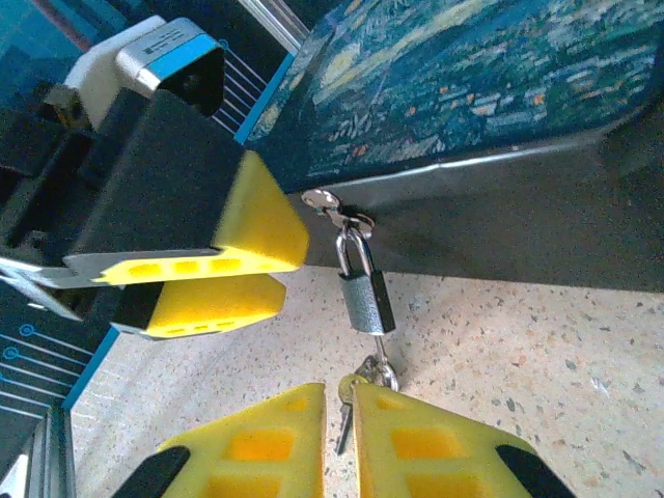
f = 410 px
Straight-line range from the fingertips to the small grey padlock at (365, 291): 0.09 m.
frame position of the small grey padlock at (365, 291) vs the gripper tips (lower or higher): Higher.
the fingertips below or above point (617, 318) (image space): Below.
